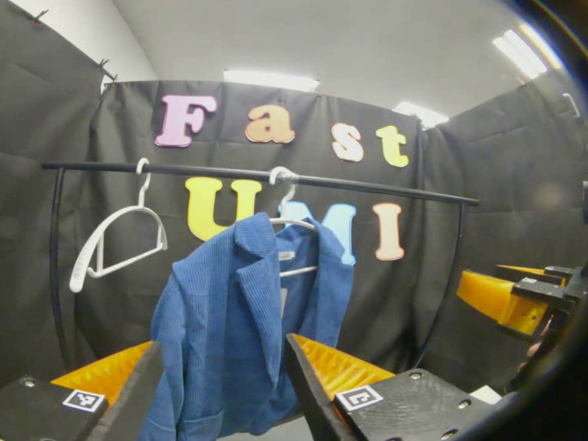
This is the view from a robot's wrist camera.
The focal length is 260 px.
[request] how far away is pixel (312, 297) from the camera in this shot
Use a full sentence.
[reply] The range from the camera to pixel (312, 297) is 18 in.
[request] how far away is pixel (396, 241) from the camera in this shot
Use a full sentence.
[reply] The range from the camera to pixel (396, 241) is 46 in.
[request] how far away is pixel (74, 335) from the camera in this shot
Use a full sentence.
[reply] The range from the camera to pixel (74, 335) is 28 in.
